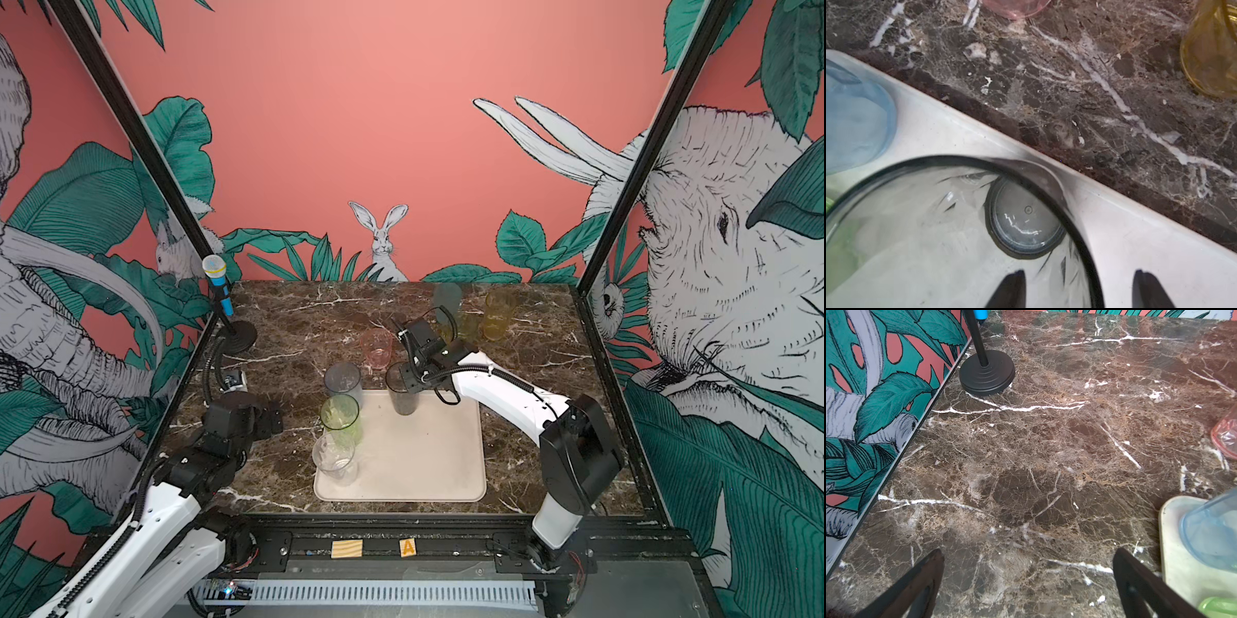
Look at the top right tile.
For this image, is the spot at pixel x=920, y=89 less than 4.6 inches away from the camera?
no
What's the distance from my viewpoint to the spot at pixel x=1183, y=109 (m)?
0.207 meters
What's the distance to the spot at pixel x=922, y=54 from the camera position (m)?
0.236 meters
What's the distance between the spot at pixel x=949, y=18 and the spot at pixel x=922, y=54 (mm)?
33 millimeters
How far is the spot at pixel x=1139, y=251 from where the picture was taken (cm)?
21.3 centimeters
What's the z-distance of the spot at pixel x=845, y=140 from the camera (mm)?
191 millimeters
